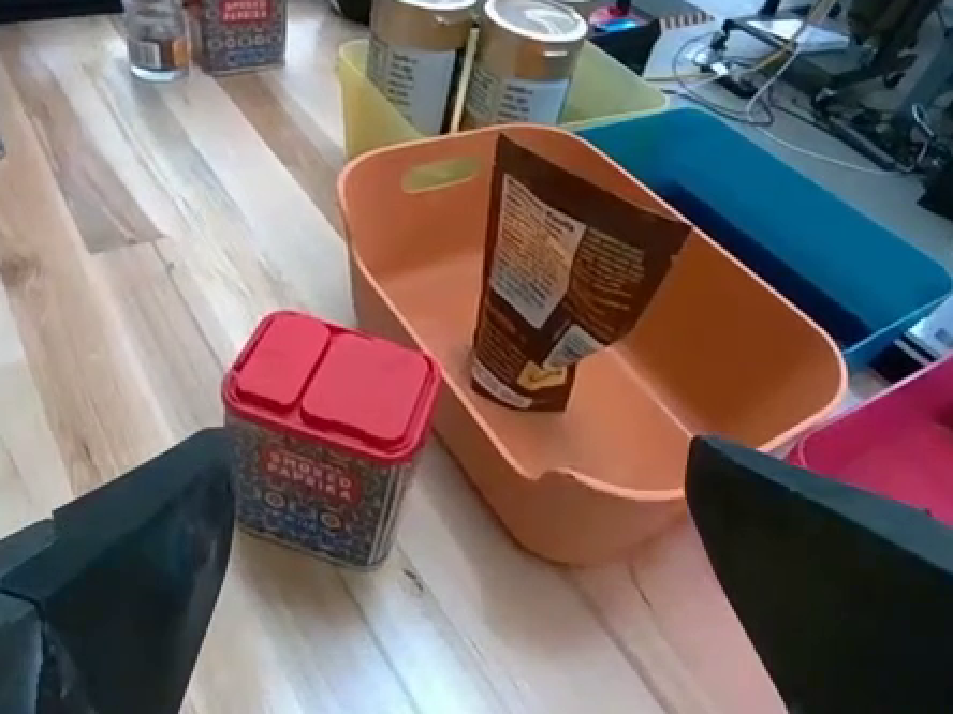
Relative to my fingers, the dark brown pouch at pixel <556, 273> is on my right.
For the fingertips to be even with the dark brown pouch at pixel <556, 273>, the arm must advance 7 in.
